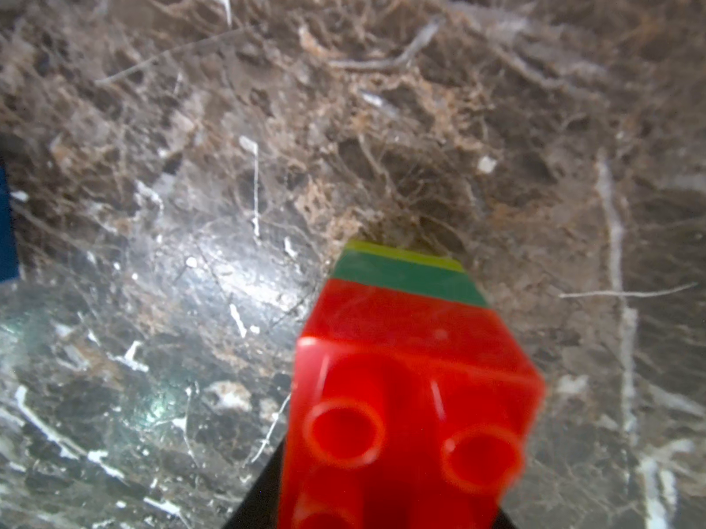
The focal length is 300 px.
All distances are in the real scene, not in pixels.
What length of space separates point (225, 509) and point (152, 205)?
0.359ft

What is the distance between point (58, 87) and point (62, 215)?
0.105 ft

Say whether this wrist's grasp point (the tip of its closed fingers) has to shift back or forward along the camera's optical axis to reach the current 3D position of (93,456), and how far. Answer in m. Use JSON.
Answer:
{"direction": "forward", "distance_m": 0.022}

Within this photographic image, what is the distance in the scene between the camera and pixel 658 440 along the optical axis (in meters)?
0.090

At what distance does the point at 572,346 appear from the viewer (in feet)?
0.276

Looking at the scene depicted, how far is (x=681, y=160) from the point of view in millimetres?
68

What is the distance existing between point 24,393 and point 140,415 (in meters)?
0.042

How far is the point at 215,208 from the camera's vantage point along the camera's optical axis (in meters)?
0.084

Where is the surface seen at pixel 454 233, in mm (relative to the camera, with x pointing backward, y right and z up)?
(-79, 28, 8)

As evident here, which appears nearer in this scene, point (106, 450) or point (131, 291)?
point (131, 291)

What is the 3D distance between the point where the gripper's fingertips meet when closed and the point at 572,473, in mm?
71

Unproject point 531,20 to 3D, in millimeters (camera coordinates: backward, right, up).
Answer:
(-64, 40, 51)

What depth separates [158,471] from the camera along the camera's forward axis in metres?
0.116

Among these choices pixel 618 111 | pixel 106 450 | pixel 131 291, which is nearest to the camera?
pixel 618 111

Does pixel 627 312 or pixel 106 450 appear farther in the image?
pixel 106 450

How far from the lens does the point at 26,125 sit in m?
0.084

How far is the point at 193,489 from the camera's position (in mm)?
117

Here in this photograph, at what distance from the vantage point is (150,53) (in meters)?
0.075

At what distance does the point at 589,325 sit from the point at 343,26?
0.099 metres

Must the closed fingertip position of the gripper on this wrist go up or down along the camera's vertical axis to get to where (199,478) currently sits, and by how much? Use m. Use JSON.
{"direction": "down", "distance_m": 0.025}

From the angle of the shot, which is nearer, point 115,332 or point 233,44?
point 233,44

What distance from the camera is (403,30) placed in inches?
2.66

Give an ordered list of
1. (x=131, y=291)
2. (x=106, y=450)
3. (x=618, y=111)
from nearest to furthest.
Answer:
(x=618, y=111)
(x=131, y=291)
(x=106, y=450)

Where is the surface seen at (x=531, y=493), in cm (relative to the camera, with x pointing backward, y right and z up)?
(-10.1, 6.3, -7.5)

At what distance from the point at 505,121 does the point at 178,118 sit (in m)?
0.083

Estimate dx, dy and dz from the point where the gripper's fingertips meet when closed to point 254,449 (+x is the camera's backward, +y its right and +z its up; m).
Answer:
(-0.013, -0.041, -0.011)
